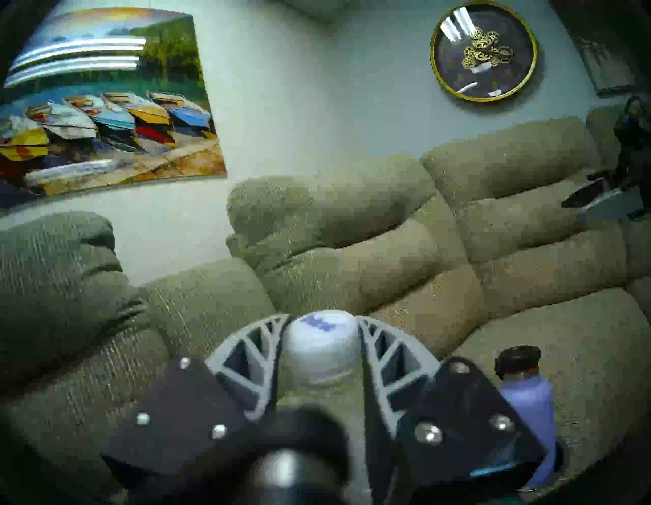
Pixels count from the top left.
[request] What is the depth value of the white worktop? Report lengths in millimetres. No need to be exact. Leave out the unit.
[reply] No white worktop in this image
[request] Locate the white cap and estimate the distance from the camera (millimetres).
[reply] column 320, row 339, 105 millimeters
